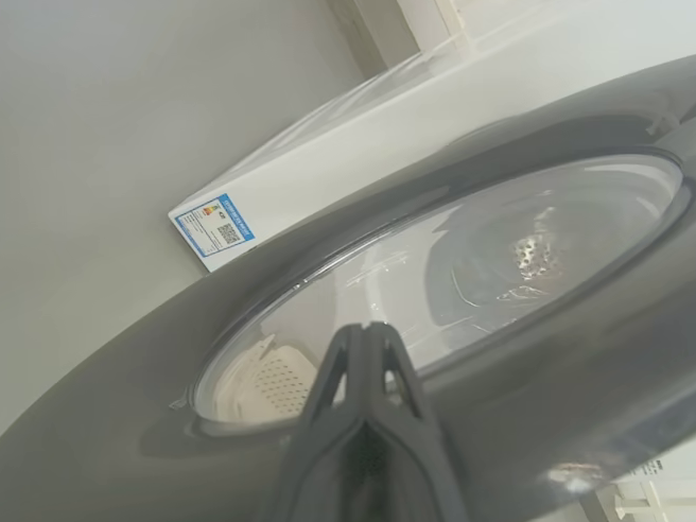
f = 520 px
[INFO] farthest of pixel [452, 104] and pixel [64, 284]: pixel [64, 284]
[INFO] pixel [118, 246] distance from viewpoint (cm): 68.2
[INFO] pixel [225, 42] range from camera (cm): 96.5
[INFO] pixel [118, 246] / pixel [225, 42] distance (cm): 47.8
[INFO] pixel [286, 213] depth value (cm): 63.7
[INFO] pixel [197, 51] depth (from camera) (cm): 89.8
